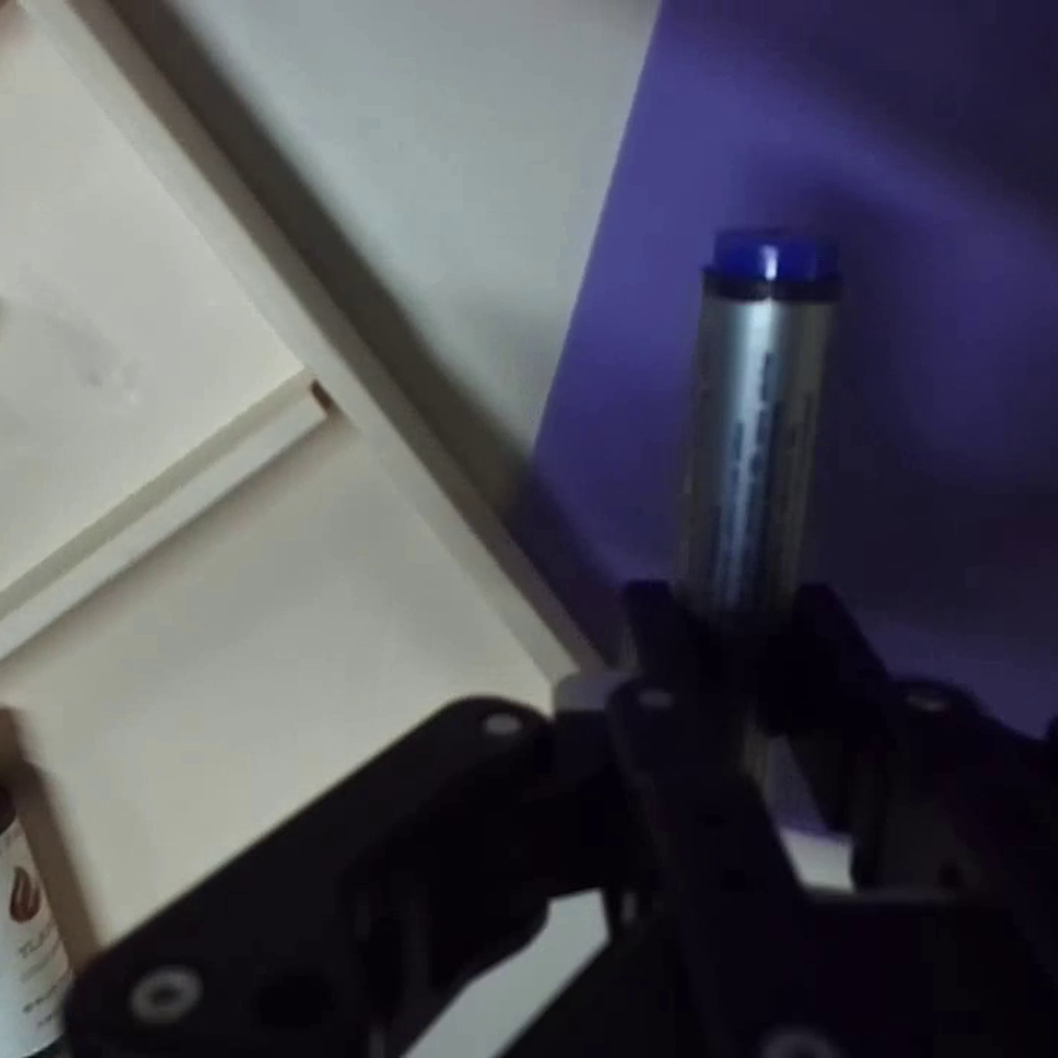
The span of the marker from edge to edge is 0.018 m.
The length of the marker is about 0.059 m.
Of the purple mat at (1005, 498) and the marker, the camera is closer to the marker.
